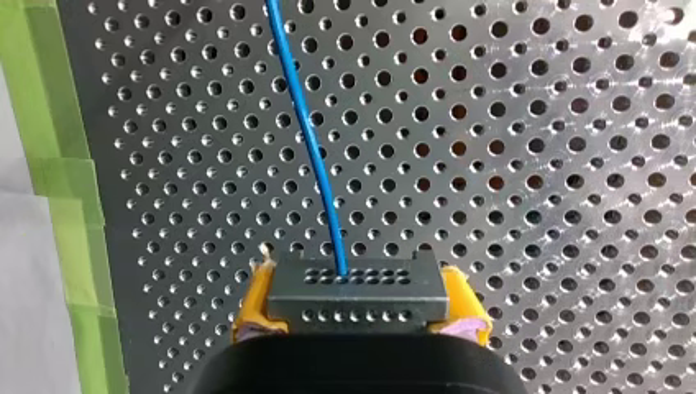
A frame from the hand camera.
### Give me the depth of the surface at (x=204, y=210).
A: 21.3 centimeters
B: 47.5 centimeters
C: 70.9 centimeters
D: 31.8 centimeters
D

### I'd like to know the distance between the surface at (x=66, y=133) and the surface at (x=158, y=289).
A: 11.8 centimeters
B: 25.7 centimeters
C: 55.6 centimeters
D: 5.5 centimeters
A

### Please report the distance between the lens and the surface at (x=66, y=133).
A: 130.7 centimeters
B: 16.0 centimeters
C: 64.9 centimeters
D: 32.2 centimeters
D

### Range to the surface at (x=238, y=232)?
A: 31.8 centimeters
B: 69.1 centimeters
A

### Say the depth of the surface at (x=288, y=30).
A: 17.2 centimeters
B: 27.4 centimeters
B

